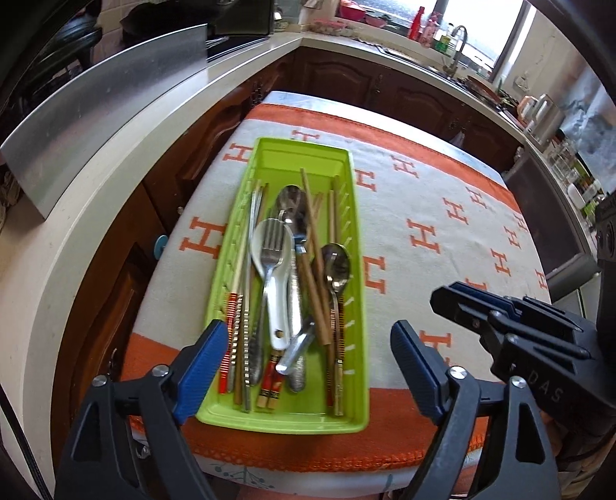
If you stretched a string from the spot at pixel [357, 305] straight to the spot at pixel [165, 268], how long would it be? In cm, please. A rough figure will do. Close to 19 cm.
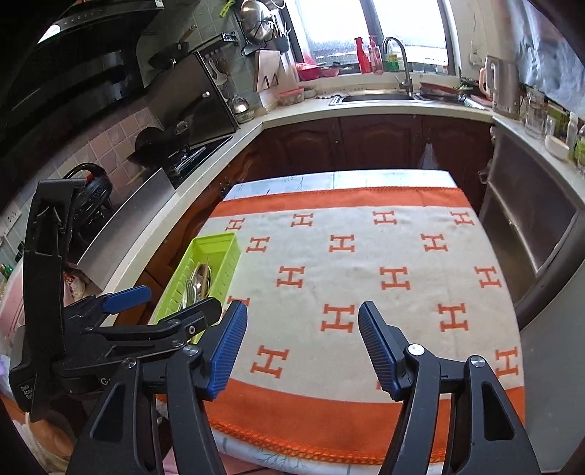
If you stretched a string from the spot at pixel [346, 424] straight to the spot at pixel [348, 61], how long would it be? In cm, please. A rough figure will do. Close to 169 cm.
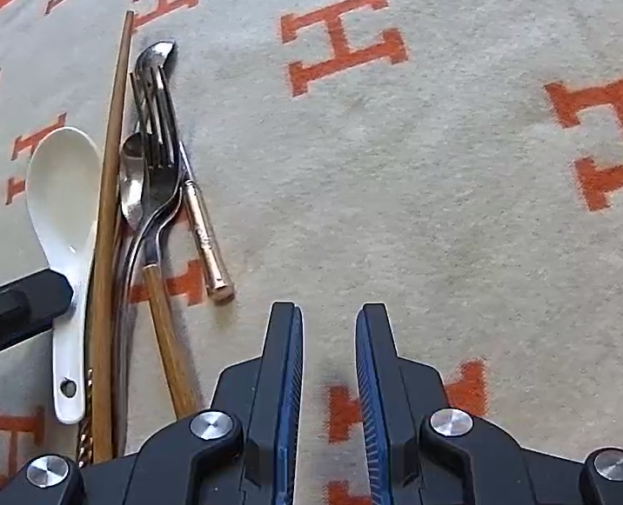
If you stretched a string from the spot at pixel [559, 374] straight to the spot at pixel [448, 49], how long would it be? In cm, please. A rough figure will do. Close to 12 cm.
